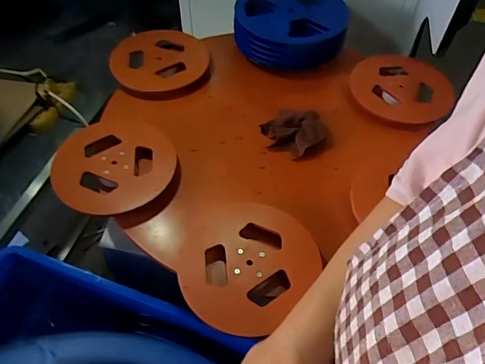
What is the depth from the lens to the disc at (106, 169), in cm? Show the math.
Opposite edges: (51, 168), (176, 168)
True size across the line of sight ≈ 27.8 cm
Size in pixels = 176 − 51 = 125 px
Focal length ≈ 420 px
Distance = focal length × true size ÷ size in pixels = 420 × 27.8 ÷ 125 = 93.4 cm
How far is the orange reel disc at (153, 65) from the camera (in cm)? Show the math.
Opposite edges: (109, 64), (210, 59)
True size across the line of sight ≈ 27.5 cm
Size in pixels = √((210 − 109)² + (64 − 59)²) = 101 px
Distance = focal length × true size ÷ size in pixels = 420 × 27.5 ÷ 101 = 114.4 cm
